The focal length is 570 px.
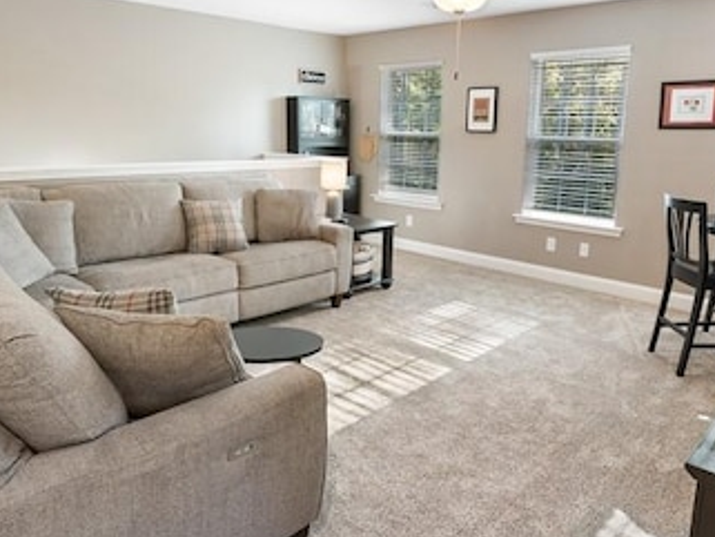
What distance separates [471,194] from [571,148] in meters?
1.09

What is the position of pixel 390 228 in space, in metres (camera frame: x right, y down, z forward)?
(0.28, -0.35, 4.60)

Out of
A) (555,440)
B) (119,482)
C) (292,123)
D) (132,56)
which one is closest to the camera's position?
(119,482)

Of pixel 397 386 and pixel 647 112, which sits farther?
pixel 647 112

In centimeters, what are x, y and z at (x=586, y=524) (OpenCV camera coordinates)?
(80, 88, 204)

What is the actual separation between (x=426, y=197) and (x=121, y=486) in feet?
16.9

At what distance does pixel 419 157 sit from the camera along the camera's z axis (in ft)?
20.3

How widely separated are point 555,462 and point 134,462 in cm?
172

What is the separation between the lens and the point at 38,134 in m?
4.65

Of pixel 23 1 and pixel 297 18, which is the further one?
pixel 297 18

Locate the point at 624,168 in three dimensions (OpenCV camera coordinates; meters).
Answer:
(2.20, -0.84, 4.56)

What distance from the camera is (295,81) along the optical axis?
624 centimetres

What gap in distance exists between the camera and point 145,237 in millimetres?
3716

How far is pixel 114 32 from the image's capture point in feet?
16.0

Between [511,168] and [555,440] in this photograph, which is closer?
[555,440]

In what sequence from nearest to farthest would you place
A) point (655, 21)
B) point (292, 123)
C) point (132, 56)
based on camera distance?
point (655, 21), point (132, 56), point (292, 123)

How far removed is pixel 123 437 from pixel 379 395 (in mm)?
1714

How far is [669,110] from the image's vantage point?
4.23 m

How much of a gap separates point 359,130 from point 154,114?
236 cm

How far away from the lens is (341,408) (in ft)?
9.26

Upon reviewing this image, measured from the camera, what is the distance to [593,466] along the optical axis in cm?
237

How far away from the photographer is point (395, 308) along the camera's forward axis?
4311mm

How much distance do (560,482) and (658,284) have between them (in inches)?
111
